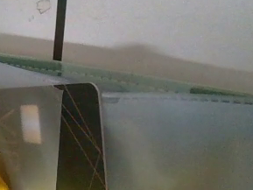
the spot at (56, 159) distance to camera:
9.7 cm
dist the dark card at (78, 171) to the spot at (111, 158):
1.2 cm
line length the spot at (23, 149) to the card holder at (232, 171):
6.3 cm
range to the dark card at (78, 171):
9.2 cm
